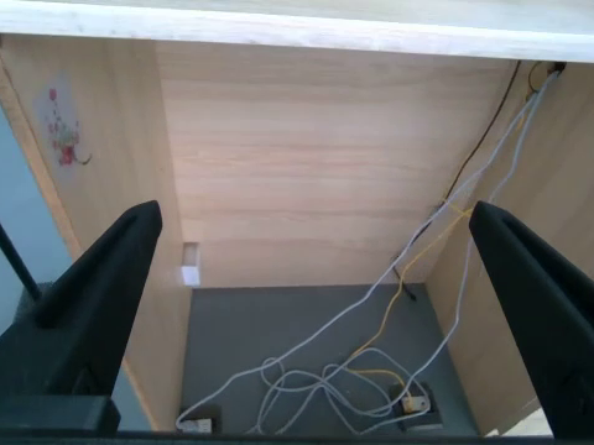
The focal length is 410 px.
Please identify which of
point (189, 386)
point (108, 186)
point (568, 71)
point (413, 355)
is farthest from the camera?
point (413, 355)

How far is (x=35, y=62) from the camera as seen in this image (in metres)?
0.328

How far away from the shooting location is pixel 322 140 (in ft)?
2.899

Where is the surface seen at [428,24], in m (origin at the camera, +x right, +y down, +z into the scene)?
(0.086, -0.131, 0.276)

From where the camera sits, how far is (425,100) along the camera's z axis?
33.22 inches

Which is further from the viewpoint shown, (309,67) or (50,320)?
(309,67)

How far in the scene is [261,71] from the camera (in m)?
0.760

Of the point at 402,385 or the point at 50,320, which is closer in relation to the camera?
the point at 50,320

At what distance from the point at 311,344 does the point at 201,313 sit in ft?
1.024

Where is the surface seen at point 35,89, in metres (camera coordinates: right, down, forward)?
(-0.215, -0.109, 0.334)

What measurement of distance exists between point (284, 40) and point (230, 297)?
963 mm

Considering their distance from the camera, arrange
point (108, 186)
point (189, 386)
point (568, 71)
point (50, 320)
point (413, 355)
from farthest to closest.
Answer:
point (413, 355) → point (189, 386) → point (568, 71) → point (108, 186) → point (50, 320)

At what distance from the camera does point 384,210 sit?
1.052m

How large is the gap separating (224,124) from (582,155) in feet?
2.150

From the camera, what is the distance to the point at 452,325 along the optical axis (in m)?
1.130

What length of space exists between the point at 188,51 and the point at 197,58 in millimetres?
18

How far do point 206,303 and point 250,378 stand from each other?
242 mm

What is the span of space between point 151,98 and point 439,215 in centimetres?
75.0

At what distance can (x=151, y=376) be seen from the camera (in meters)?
0.731

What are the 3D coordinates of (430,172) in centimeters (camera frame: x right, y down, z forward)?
(31.1, -11.6, 98.0)

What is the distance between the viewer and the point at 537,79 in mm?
799

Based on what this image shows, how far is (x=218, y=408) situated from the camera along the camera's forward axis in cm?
98.5

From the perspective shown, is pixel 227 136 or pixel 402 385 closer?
pixel 227 136
